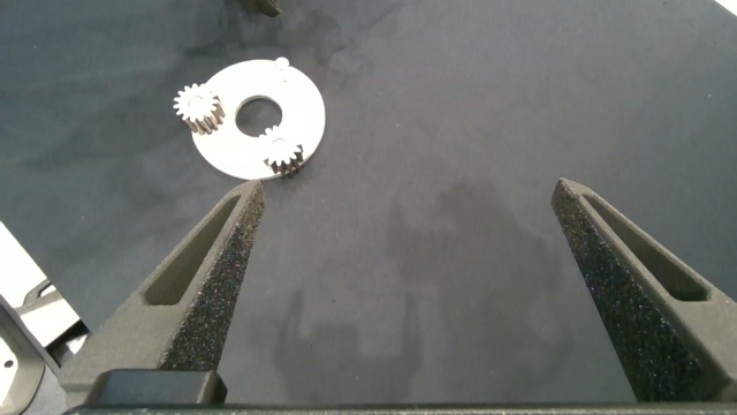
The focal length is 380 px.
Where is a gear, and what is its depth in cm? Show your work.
Location: (198, 105)
Endpoints: (183, 90), (217, 126)
Apparent size = √((217 - 183)² + (126 - 90)²) = 50 px
Actual size ≈ 4.8 cm
Depth = focal length × actual size / apparent size = 380 × 4.8 / 50 = 36.5 cm
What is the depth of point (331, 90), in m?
0.414
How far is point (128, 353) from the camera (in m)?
0.068
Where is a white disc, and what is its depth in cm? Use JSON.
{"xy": [251, 80], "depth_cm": 39.9}
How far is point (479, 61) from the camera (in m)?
0.438
